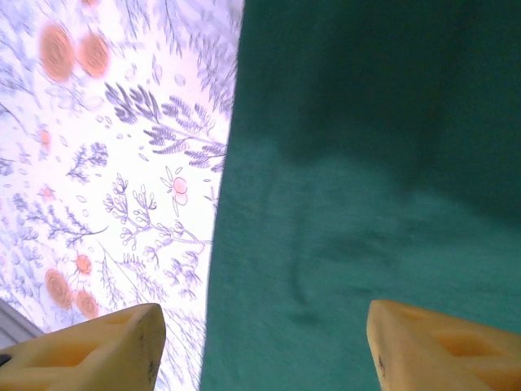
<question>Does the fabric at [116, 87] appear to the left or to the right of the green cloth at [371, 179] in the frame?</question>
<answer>left</answer>
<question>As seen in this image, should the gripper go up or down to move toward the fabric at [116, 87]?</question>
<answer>up</answer>
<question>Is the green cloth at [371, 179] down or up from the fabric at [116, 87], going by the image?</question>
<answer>down</answer>
